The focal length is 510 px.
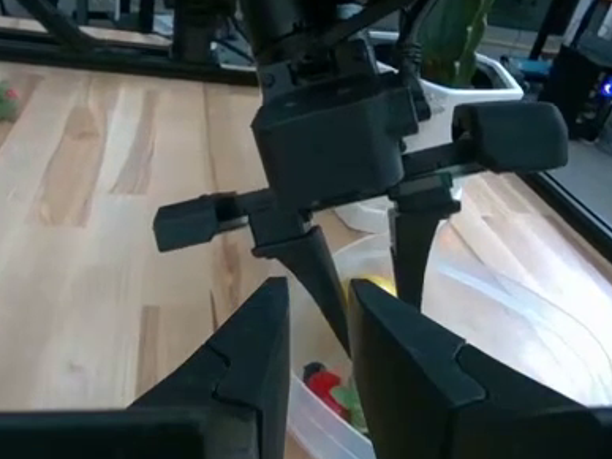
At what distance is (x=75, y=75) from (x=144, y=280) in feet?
1.235

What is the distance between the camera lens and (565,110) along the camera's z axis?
349.7cm

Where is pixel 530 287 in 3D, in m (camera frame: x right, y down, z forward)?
(0.179, 0.046, 0.422)

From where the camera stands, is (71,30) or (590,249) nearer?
(590,249)

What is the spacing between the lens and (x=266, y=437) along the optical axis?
0.071 metres

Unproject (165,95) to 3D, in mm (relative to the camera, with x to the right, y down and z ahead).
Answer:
(-167, -158, 600)

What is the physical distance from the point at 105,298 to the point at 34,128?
0.246 m

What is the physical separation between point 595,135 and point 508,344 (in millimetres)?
3734

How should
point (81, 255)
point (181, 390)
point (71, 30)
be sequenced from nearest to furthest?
point (181, 390)
point (81, 255)
point (71, 30)

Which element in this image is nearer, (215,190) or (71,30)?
(215,190)

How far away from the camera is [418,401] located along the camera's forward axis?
0.069 metres

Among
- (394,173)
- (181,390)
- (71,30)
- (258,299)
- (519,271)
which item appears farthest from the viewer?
(71,30)

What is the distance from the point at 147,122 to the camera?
53.1 cm

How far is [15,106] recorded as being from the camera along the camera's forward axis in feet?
1.626

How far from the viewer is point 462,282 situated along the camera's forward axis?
1.119 feet

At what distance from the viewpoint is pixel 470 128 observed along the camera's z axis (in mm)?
229

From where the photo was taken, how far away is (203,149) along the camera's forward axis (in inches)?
19.89

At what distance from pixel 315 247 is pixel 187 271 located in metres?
0.149

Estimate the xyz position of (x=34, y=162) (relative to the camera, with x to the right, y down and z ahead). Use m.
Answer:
(-0.233, -0.058, 0.430)

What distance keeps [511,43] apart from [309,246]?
4.808m

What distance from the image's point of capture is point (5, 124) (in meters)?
0.470

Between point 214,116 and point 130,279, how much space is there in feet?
0.936
